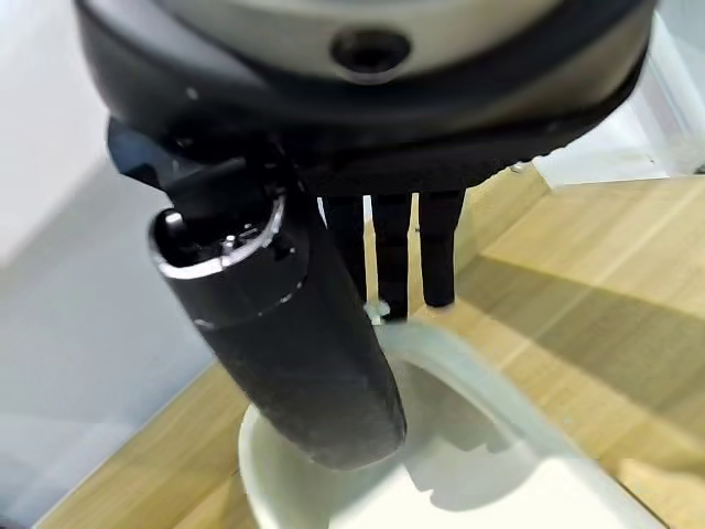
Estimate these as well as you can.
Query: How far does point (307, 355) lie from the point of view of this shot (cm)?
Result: ~6.4 centimetres
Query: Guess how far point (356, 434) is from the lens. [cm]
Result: ~8.6 centimetres
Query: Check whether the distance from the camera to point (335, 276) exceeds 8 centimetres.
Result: no
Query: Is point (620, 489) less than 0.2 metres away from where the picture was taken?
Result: yes
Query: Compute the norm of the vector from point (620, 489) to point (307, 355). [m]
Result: ~0.099 metres
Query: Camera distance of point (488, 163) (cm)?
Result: ~6.2 centimetres
